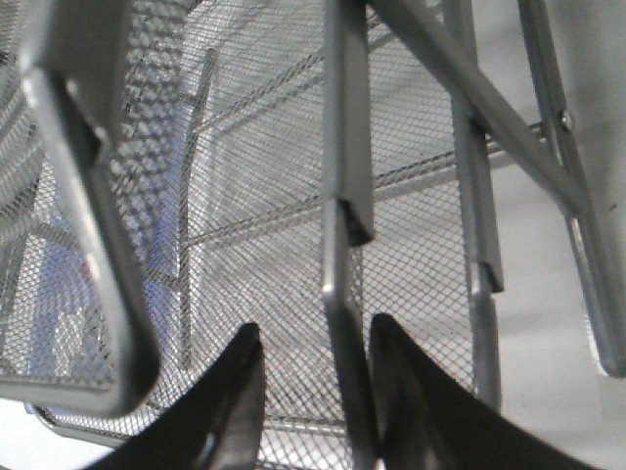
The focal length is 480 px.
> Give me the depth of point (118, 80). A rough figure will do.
It's about 6 centimetres away.
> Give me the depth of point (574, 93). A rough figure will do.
It's about 20 centimetres away.
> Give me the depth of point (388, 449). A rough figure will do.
It's about 9 centimetres away.
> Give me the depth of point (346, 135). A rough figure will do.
It's about 10 centimetres away.
